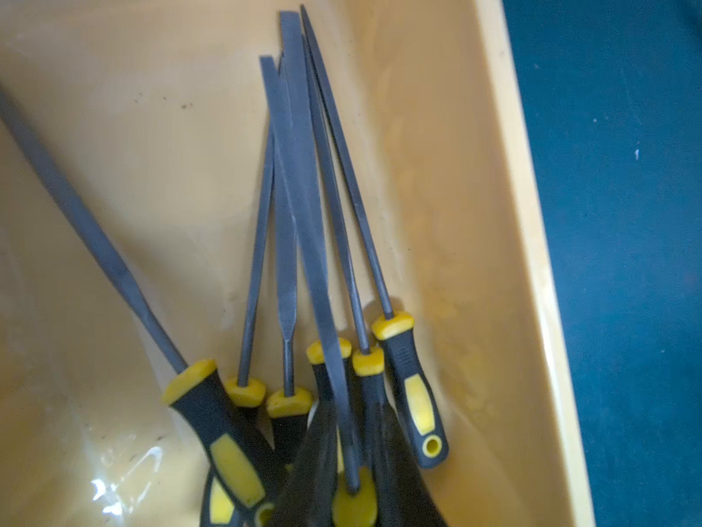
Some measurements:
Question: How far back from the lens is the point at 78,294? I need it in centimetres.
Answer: approx. 10.5 cm

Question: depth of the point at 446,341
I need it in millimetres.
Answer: approx. 106 mm

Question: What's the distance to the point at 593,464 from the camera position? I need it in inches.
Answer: approx. 6.0 in

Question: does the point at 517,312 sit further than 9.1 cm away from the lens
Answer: no

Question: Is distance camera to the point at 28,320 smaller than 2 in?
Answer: no

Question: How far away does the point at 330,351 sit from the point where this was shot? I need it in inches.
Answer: approx. 4.3 in

